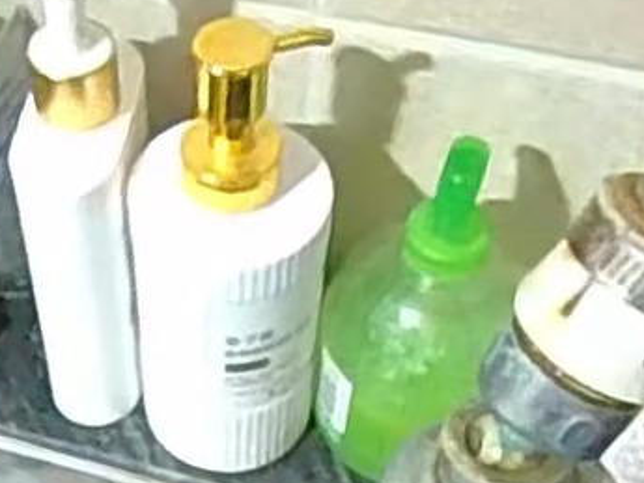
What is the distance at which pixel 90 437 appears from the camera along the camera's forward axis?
0.578 m

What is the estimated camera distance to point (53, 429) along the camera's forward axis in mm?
579

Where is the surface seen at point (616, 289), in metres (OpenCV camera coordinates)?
(0.045, 0.008, 0.217)

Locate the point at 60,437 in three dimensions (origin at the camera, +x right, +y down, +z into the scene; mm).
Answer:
(-116, 87, 576)

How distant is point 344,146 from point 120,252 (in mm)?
104

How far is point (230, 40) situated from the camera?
0.423 metres

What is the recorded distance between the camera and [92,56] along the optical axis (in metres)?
0.455

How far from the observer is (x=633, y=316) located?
217mm

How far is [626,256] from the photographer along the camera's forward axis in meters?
0.215

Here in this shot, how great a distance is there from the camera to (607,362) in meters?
0.219

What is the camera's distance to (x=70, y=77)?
0.455 m

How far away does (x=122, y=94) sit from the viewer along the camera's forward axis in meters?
0.485

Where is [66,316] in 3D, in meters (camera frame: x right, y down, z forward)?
(-0.105, 0.031, 0.533)
